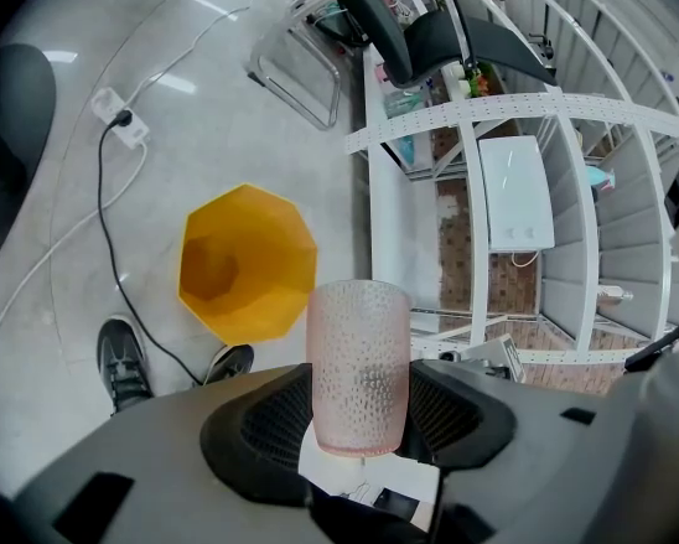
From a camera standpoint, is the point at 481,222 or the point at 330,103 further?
the point at 330,103

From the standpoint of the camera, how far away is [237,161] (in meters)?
0.489

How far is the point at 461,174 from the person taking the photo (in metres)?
1.080

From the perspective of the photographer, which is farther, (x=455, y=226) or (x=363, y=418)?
(x=455, y=226)

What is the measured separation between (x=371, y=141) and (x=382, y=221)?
420 mm

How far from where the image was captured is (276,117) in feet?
1.891

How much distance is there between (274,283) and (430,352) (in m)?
0.689

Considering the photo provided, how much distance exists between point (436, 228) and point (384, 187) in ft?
2.097

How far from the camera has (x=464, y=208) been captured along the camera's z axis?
1.133 m

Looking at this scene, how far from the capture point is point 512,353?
162 millimetres

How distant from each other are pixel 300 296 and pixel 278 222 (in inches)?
5.67

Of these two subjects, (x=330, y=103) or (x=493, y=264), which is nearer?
(x=330, y=103)

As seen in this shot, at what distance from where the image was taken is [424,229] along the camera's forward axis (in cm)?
129.9

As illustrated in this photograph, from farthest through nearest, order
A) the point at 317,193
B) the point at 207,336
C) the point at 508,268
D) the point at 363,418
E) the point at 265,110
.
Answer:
the point at 508,268 > the point at 317,193 > the point at 265,110 > the point at 207,336 > the point at 363,418

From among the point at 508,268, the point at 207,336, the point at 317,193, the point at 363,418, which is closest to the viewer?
the point at 363,418

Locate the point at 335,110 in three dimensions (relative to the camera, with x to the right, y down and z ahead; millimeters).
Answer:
(-41, -833, 799)

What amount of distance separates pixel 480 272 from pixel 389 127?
782 mm

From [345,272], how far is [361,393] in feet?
2.792

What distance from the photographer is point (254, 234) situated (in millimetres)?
377

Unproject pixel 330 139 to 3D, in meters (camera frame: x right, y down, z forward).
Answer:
(-0.058, -0.654, 0.816)

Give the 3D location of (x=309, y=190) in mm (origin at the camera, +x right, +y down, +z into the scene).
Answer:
(-128, -333, 731)

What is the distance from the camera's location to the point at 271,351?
58.5 cm

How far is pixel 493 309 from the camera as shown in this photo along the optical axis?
1035mm
